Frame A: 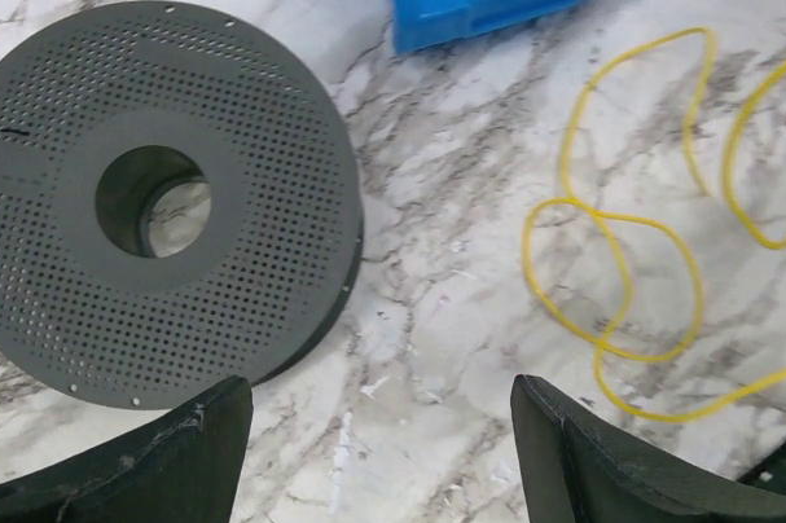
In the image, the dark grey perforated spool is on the left.
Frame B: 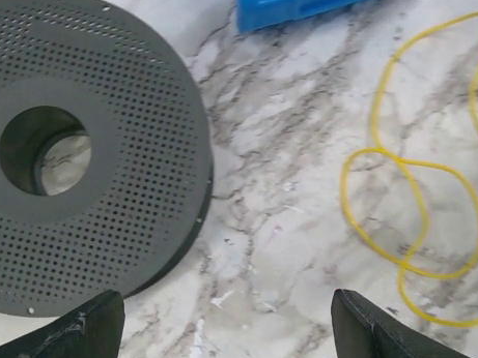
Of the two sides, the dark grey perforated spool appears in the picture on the left.
